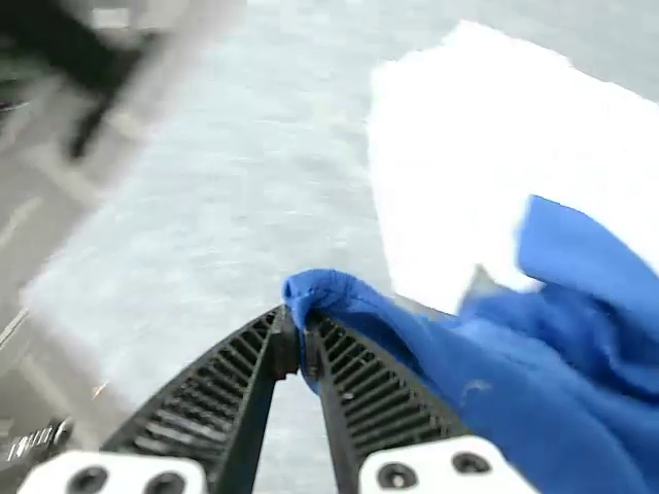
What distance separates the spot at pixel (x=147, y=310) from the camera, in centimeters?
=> 40.9 cm
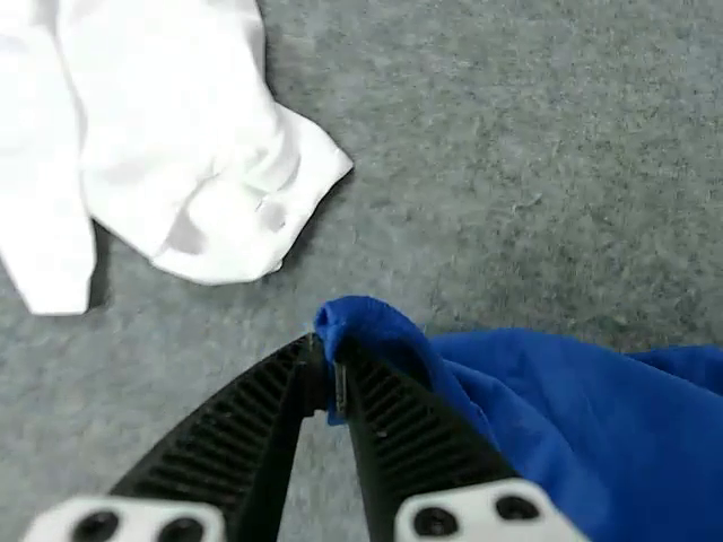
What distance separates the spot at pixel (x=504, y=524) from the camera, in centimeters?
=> 7.1 cm
